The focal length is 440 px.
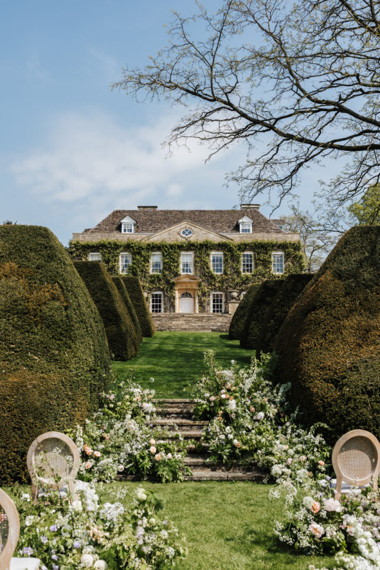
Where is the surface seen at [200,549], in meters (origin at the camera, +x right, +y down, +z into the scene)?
(0.11, 2.66, 4.38)

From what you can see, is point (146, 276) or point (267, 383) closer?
point (267, 383)

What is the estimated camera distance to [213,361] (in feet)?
30.0

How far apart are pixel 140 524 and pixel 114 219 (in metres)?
39.9

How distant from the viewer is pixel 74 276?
8156mm

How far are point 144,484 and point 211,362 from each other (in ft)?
10.3

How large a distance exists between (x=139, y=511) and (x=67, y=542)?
0.63 meters

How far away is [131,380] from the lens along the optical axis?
10.1m

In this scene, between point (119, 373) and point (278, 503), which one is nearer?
point (278, 503)

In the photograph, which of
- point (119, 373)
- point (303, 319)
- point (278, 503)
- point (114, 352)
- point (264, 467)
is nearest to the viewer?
point (278, 503)

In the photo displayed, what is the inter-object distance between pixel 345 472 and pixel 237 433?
2972 millimetres

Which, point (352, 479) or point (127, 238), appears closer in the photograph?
point (352, 479)

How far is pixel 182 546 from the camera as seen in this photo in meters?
4.25

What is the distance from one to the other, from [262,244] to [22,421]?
3363cm

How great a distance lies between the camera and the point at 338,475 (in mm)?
4443

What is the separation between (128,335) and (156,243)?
24637mm

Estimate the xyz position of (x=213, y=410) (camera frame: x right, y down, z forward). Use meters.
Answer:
(0.44, 2.37, 8.30)

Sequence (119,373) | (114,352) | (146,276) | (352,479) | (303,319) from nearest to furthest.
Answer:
(352,479) → (303,319) → (119,373) → (114,352) → (146,276)

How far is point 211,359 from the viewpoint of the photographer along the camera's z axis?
910 centimetres

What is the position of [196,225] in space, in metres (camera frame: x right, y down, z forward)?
(0.56, -5.18, 38.63)

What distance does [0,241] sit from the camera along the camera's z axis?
26.7 ft

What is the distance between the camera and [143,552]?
11.9 feet

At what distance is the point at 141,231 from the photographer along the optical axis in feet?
135
